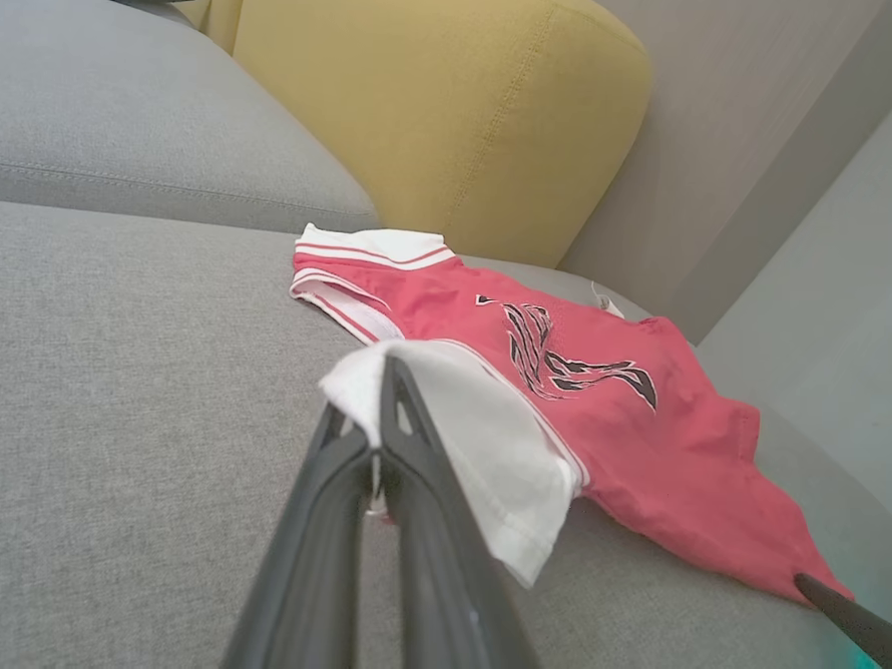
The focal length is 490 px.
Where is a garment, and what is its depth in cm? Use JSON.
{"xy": [650, 437], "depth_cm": 31.5}
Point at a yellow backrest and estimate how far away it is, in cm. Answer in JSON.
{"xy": [455, 71], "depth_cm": 64.2}
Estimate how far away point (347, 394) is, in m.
0.090
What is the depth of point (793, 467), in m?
0.420
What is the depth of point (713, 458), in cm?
35.7
